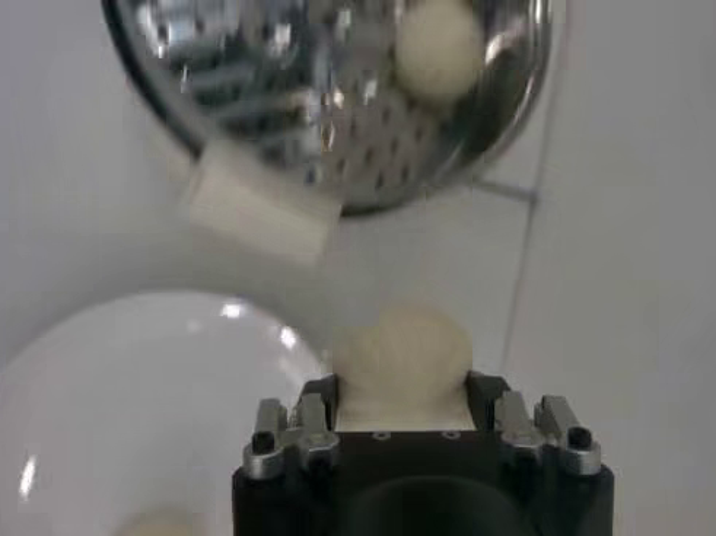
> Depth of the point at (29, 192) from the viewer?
40.9 centimetres
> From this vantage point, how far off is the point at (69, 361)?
39.7 centimetres
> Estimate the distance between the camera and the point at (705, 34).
48.3 centimetres
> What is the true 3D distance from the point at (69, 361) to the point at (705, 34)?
68.2 centimetres
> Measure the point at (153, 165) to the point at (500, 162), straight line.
39.4 centimetres
